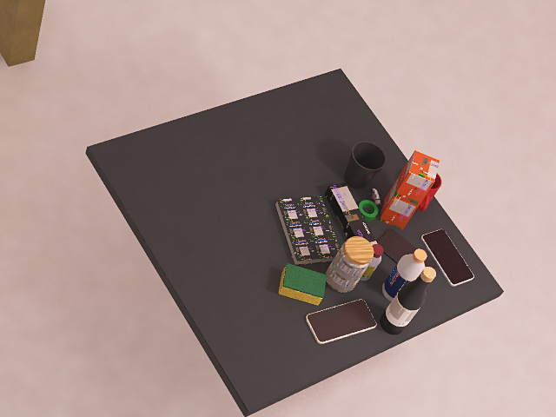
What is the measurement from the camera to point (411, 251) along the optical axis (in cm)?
289.0

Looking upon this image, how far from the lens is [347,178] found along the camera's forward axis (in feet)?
9.672

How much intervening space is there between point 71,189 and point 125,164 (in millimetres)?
757

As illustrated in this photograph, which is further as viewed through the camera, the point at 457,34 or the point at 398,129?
the point at 457,34

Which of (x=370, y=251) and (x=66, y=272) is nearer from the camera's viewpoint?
(x=370, y=251)

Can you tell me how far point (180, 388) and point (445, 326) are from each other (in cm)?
87.3

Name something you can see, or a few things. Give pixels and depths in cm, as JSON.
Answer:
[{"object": "box", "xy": [409, 189], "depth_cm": 281.2}]

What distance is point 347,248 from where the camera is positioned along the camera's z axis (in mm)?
2674

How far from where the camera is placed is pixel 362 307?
9.043ft

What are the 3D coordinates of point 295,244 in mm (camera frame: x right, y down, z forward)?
(42, 85, 2787)

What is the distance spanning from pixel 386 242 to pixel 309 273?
0.254 meters

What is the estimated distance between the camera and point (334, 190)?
2.890 m

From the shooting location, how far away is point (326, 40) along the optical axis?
417.6cm

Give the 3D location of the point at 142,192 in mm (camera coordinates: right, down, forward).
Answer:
(-317, -37, 2771)

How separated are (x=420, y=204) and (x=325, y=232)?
283 millimetres

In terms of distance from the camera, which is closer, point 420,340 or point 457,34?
point 420,340

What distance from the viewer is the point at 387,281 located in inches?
109.45

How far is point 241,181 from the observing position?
9.429 feet
